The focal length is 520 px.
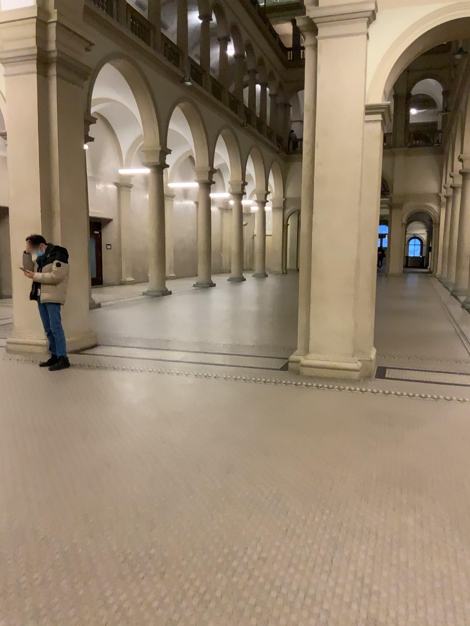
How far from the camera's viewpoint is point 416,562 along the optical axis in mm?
2582

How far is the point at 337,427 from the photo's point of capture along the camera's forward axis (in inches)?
176

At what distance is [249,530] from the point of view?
2.85 metres

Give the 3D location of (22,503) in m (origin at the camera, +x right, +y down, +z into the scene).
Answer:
(-1.27, 1.18, 3.11)

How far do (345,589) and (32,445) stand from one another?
104 inches

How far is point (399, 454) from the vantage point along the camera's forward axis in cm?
391

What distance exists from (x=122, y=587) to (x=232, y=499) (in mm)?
983

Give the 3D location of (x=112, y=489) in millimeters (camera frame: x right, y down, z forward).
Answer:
(-773, 1166, 3312)

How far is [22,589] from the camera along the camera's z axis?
2357 millimetres

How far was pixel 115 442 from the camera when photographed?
4094 mm

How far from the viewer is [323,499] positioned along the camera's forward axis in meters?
3.21

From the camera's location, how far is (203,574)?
2.47m

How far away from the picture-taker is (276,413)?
4.88 metres

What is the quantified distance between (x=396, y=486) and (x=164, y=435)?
186cm

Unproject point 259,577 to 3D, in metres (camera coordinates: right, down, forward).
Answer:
(0.12, 1.28, 2.45)
